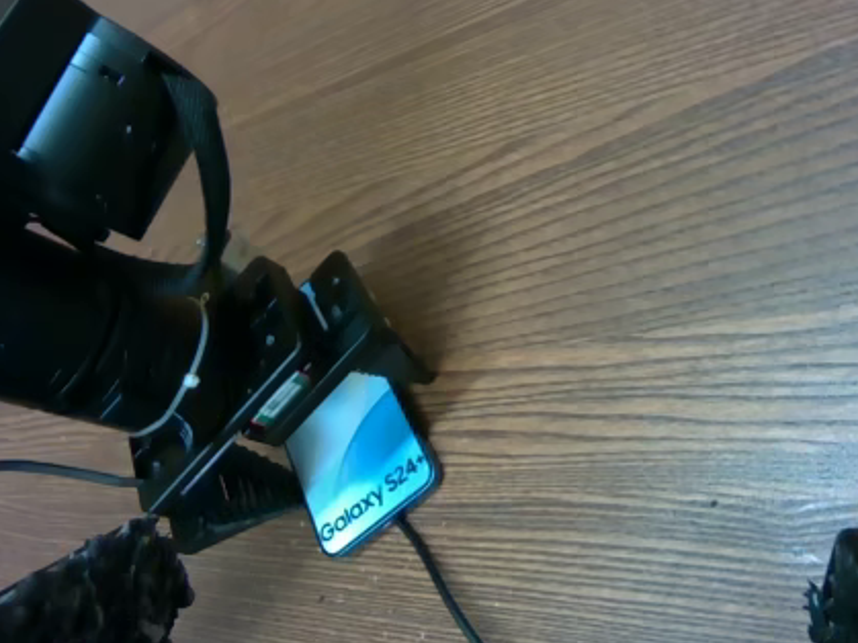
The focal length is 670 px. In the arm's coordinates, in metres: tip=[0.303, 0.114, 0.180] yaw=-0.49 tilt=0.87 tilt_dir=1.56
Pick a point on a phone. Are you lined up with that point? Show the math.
Phone: at (365, 469)
Spot straight below the gripper: (744, 548)
Gap right in the image ≈ -0.181 m
Gap up in the image ≈ 0.036 m
Image right, in the arm's axes = (cos(yaw), sin(yaw)) = (cos(-0.49), sin(-0.49)) = (0.882, -0.471)
Image up, in the arm's axes = (-sin(yaw), cos(yaw)) = (0.471, 0.882)
Move = gap right · image right + gap up · image up = -0.181 · (0.882, -0.471) + 0.036 · (0.471, 0.882) = (-0.143, 0.117) m
New position = tip + move = (0.303, 0.114) + (-0.143, 0.117) = (0.160, 0.231) m
Distance to move = √((-0.143)² + 0.117²) = 0.185 m
Lined up (within 0.02 m)? 0.185 ≥ 0.02, so no
